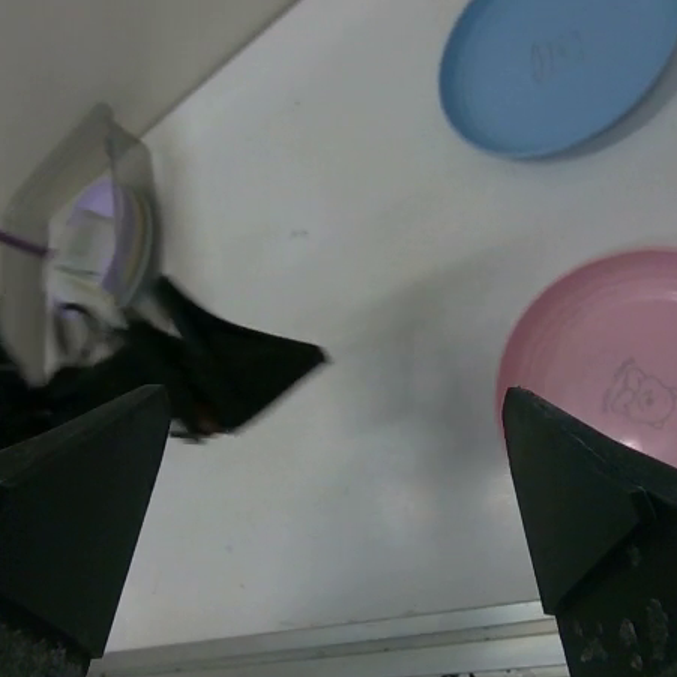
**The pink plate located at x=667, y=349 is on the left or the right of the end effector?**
Right.

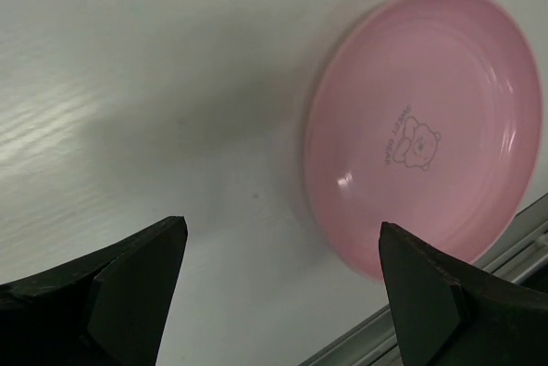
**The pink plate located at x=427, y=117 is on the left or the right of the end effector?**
Right.

